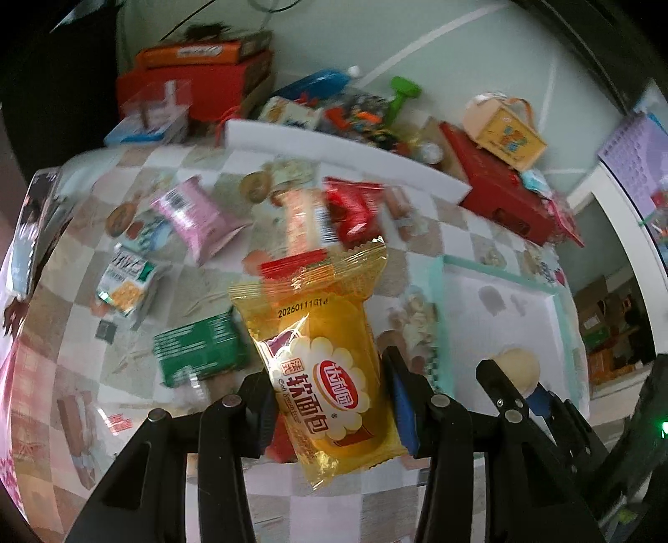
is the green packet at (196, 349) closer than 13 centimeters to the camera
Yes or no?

No.

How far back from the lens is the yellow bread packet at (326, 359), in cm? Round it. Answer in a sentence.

In camera coordinates, the yellow bread packet at (326, 359) has a depth of 9 centimeters.

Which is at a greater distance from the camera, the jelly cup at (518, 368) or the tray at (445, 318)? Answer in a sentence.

For the jelly cup at (518, 368) versus the tray at (445, 318), the deeper object is the tray.

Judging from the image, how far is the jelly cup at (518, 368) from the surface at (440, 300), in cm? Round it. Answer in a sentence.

The jelly cup at (518, 368) and the surface at (440, 300) are 12 centimeters apart.

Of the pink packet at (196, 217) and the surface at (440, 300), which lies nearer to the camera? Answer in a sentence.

In the depth comparison of the pink packet at (196, 217) and the surface at (440, 300), the closer one is the pink packet at (196, 217).

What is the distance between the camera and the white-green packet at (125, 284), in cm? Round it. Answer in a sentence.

The distance from the camera to the white-green packet at (125, 284) is 17 centimeters.

